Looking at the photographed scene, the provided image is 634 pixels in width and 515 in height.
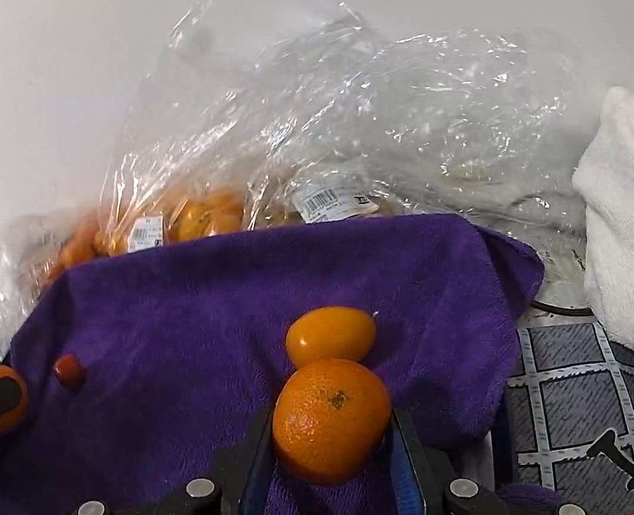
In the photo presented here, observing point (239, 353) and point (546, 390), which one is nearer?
point (546, 390)

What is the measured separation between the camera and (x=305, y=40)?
296 millimetres

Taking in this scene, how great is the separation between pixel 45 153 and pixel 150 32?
24.1cm

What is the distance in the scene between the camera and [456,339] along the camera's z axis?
0.472 ft

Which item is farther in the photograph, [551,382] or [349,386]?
[551,382]

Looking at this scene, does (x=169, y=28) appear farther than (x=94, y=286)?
Yes

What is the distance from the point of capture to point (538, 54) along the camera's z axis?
0.839ft

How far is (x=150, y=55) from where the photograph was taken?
1.061 feet

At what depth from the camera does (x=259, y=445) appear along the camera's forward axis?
0.284 ft

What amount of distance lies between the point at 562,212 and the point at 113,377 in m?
0.328

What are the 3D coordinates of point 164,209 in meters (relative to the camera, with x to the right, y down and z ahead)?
(-0.143, -0.050, 0.327)

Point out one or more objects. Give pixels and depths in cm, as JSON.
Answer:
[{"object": "orange", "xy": [332, 421], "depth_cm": 9.2}, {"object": "purple towel", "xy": [205, 337], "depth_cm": 20.9}, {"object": "small red fruit", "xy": [69, 370], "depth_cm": 19.2}, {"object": "small oval fruit", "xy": [330, 335], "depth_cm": 15.5}]

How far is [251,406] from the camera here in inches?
6.29

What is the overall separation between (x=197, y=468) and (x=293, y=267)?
0.128 m

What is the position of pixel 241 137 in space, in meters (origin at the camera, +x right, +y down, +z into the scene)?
(-0.069, -0.113, 0.324)

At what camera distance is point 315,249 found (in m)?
0.219

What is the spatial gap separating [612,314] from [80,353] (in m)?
0.335

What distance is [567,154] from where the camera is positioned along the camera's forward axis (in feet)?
0.778
